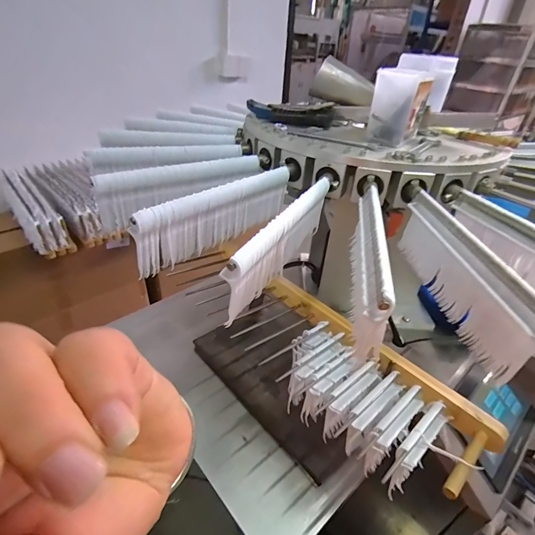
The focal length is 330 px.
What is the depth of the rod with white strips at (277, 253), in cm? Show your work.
Endpoints: (326, 177), (225, 326)
Actual size: about 18.4 cm
Size in the image = sqrt((326 - 225)^2 + (326 - 177)^2) = 180 px
Distance from the camera = focal length * actual size / size in the image = 330 * 18.4 / 180 = 33.7 cm
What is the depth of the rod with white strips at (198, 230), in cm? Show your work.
Endpoints: (135, 244), (288, 178)
Actual size: about 18.8 cm
Size in the image = sqrt((288 - 135)^2 + (244 - 178)^2) = 167 px
Distance from the camera = focal length * actual size / size in the image = 330 * 18.8 / 167 = 37.1 cm
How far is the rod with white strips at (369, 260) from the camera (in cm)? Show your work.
Endpoints: (371, 180), (375, 360)
Actual size: about 17.4 cm
Size in the image = sqrt((375 - 371)^2 + (360 - 180)^2) = 180 px
Distance from the camera = focal length * actual size / size in the image = 330 * 17.4 / 180 = 31.9 cm
